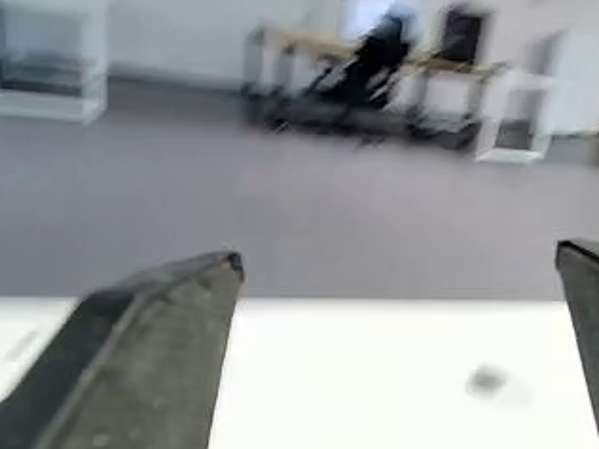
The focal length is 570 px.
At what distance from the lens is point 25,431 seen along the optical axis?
0.186 feet

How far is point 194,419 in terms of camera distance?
82 millimetres

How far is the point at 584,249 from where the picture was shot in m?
0.08

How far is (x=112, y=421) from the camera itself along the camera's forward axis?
63 mm

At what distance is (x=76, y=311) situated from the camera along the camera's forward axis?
0.07m

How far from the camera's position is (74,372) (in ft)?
0.20

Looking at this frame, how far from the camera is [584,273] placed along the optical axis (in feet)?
0.27

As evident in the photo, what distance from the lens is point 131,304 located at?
7.1 cm

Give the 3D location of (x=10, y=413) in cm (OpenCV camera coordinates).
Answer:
(-2.8, 1.9, 5.9)

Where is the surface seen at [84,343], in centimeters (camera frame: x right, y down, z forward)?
(-2.4, 1.3, 6.6)

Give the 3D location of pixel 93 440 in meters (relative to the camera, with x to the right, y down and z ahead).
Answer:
(-0.021, 0.022, 0.060)

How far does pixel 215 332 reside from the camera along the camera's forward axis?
0.298 ft
